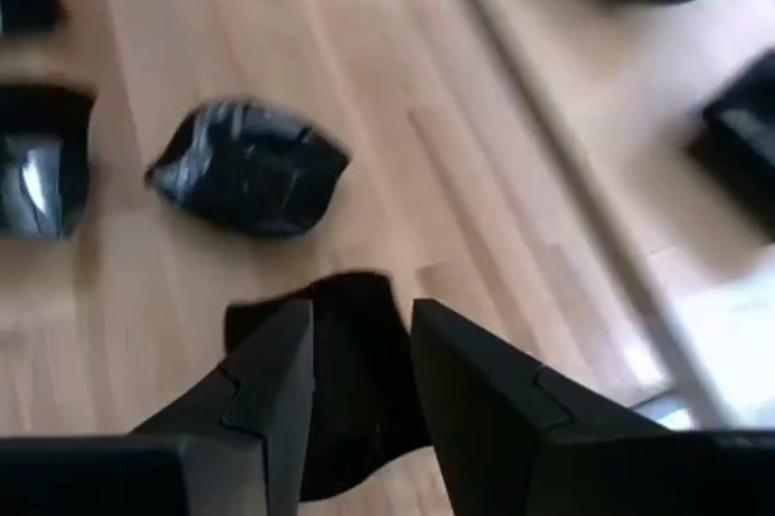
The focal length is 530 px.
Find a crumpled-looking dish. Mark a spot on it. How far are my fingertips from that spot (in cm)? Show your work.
Where the fingertips would meet: pixel (369, 318), depth ≈ 10.9 cm
Crumpled-looking dish: pixel (252, 166), depth ≈ 28.2 cm
Ahead = object depth - fingertip depth = 28.2 - 10.9 = 17.3 cm
Right of the fingertips ≈ -4.5 cm
Down from the fingertips ≈ -5.1 cm
Total distance = √(ahead² + right² + down²) = √(17.3² + (-4.5)² + (-5.1)²) = 18.6 cm
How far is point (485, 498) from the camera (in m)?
0.071
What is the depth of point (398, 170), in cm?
34.1
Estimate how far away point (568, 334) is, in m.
0.319
